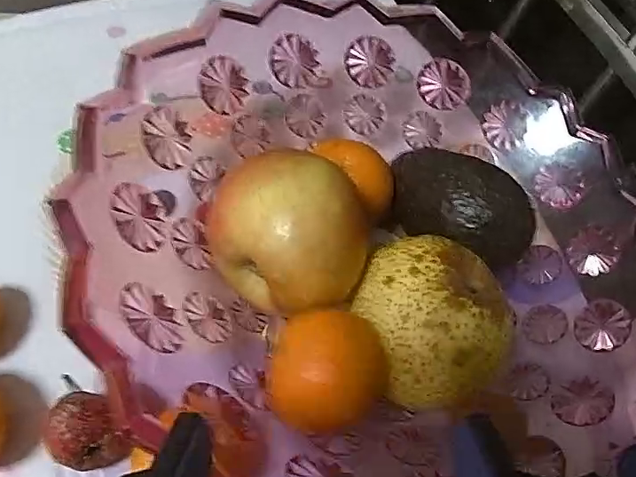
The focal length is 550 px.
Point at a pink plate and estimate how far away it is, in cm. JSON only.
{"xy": [296, 69], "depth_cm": 26.6}
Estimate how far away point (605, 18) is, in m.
0.365
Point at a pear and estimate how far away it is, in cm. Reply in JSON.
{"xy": [440, 314], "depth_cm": 19.3}
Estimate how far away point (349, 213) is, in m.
0.198
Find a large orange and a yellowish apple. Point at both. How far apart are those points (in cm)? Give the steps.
Large orange: pixel (326, 377), depth ≈ 17.9 cm
Yellowish apple: pixel (286, 226), depth ≈ 19.2 cm
Gap in the image plane ≈ 5.3 cm
Depth gap = 19.2 − 17.9 = 1.3 cm
Straight-line distance = √(gap in the image plane² + depth gap²) = √(5.3² + 1.3²) = 5.5 cm
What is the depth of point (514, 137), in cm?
28.5
